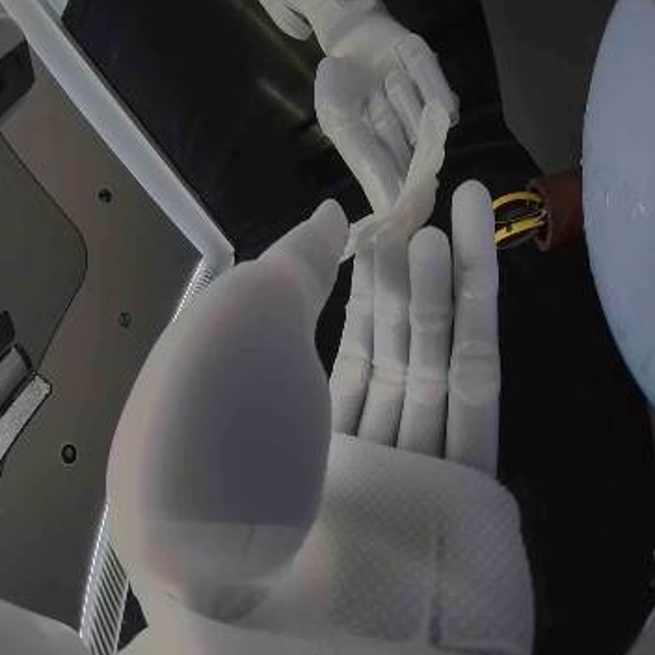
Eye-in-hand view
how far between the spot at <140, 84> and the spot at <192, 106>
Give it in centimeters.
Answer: 37 centimeters
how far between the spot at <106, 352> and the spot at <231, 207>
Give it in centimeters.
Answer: 101 centimeters
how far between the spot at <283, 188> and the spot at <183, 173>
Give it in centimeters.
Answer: 69 centimeters
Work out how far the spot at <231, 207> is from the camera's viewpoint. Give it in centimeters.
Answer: 146 centimeters
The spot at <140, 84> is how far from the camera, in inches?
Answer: 35 inches
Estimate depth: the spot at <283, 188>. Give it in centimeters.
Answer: 130 centimeters
